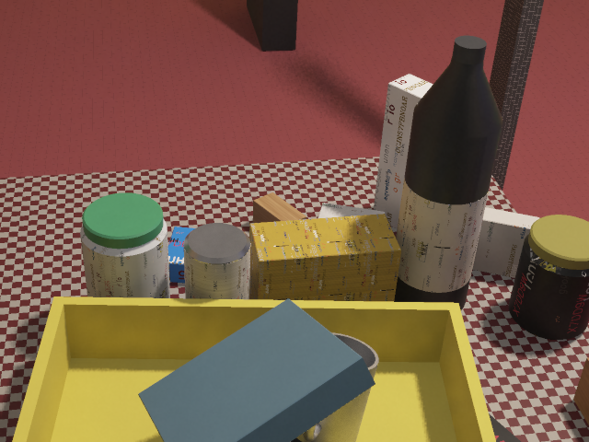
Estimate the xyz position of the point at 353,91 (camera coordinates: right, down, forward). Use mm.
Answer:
(185, -403, 2790)

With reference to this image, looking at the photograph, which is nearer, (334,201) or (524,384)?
(524,384)

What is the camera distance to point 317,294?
938 mm

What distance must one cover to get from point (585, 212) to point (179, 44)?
1453 millimetres

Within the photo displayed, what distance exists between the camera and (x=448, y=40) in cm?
313.4

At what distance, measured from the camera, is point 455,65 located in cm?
84.8

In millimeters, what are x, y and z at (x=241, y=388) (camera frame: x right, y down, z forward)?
(-43, 135, 721)

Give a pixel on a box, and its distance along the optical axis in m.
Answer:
(324, 260), 0.913 m

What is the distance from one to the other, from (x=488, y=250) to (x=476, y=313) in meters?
0.084

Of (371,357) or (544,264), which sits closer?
(371,357)

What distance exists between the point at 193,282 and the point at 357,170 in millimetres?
417

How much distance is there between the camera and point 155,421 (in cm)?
73.4

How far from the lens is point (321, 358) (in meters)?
0.707

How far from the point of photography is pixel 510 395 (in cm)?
90.1

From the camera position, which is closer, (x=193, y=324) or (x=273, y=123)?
(x=193, y=324)

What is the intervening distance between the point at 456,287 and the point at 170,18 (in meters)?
2.427

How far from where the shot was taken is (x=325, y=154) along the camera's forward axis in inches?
97.54

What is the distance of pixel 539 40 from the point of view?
10.423ft
